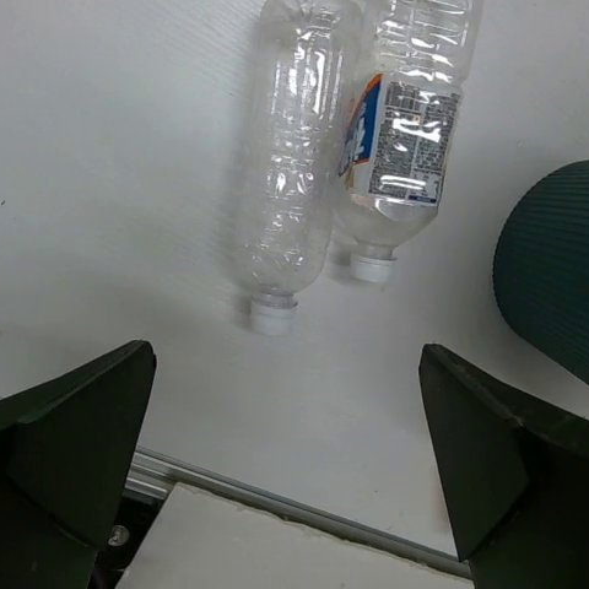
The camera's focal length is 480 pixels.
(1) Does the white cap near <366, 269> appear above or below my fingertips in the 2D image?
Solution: The white cap near <366, 269> appears above the fingertips in the 2D image.
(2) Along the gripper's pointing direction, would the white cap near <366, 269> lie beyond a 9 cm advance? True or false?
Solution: True.
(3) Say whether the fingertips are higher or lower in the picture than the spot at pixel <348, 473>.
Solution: In the picture, the fingertips appear higher than the spot at pixel <348, 473>.
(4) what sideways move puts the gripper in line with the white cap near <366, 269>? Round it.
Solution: I'd say 5 cm right.
